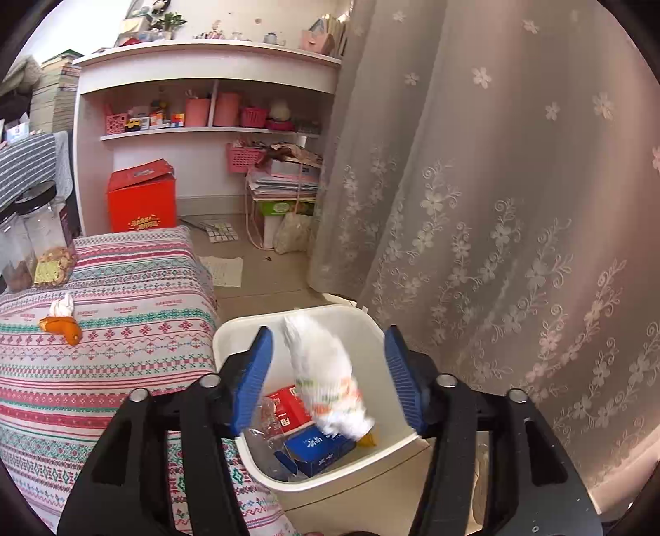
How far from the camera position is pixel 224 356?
0.270 metres

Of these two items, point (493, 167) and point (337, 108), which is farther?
point (337, 108)

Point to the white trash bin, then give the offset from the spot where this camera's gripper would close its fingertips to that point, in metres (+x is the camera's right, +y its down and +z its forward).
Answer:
(231, 330), offset (-0.125, 0.040, 0.165)

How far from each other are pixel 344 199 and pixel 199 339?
1.573 feet

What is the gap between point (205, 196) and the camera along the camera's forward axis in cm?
109.9

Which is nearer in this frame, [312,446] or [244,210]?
[312,446]

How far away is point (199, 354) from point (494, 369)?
0.392 m

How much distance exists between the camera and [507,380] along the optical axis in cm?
27.1

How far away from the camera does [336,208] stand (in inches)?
25.91

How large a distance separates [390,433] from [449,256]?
0.316 m

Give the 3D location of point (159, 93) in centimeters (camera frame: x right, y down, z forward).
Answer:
(-70.6, -72.3, 67.2)

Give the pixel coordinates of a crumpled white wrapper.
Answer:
(330, 384)

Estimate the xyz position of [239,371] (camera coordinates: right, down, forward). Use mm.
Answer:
(-32, 36, 80)

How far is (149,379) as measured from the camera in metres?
0.201

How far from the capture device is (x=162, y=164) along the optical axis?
761 millimetres

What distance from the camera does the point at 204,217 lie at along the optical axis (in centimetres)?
110.6

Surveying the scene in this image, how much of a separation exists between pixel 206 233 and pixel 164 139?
48.9 centimetres

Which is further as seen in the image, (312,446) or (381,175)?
(381,175)

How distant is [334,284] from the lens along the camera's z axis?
0.756 metres
